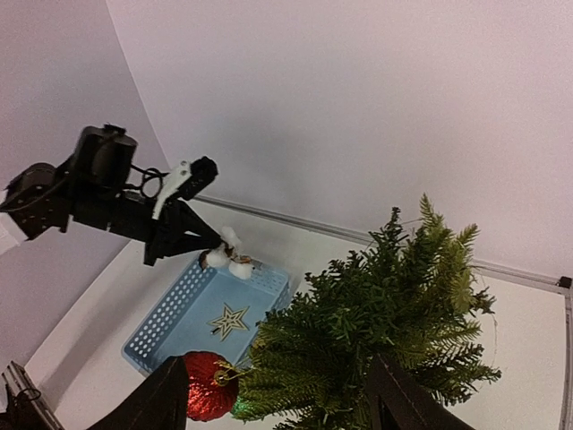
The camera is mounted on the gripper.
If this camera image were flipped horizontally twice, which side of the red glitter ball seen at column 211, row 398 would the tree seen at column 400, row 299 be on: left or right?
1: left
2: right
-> 2
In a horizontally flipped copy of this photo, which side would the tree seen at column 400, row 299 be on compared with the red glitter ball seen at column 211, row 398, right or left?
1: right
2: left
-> 2
